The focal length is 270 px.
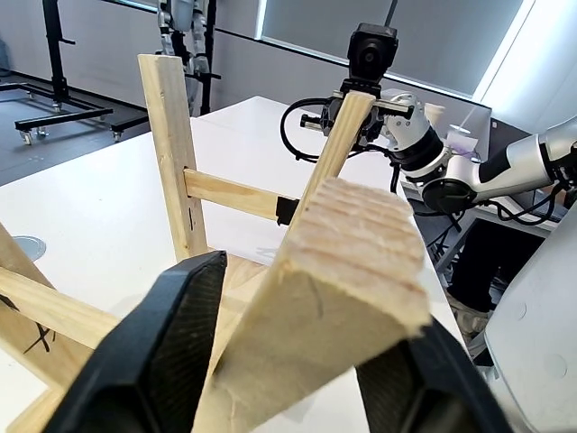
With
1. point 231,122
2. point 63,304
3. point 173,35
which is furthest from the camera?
point 173,35

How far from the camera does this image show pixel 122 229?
1.275ft

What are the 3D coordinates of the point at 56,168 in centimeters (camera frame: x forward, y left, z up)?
(47.1, 39.9, 11.7)

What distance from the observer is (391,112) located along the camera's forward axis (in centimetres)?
30.2

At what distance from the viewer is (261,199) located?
0.795ft

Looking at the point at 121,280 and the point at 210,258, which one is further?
the point at 121,280

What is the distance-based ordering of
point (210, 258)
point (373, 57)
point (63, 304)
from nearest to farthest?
1. point (210, 258)
2. point (63, 304)
3. point (373, 57)

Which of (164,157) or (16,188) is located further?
(16,188)

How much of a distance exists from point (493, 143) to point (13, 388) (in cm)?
130.9

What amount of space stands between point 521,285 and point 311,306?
1.127ft

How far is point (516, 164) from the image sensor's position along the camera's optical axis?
0.36 meters

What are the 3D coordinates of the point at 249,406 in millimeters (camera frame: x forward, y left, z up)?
(88, 12, -55)

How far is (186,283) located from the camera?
64 millimetres

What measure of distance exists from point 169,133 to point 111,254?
208mm

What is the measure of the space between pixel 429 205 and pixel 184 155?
36.1cm

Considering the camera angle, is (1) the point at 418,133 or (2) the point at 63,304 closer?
(2) the point at 63,304

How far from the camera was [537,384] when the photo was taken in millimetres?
245

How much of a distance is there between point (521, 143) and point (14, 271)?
541 mm

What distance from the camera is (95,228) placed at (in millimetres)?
378

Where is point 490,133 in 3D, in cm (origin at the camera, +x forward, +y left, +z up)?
(98.4, -72.6, 37.0)

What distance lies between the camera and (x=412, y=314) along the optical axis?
0.06 m

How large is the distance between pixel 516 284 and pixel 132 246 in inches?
18.58

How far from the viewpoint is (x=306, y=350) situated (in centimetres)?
6.9
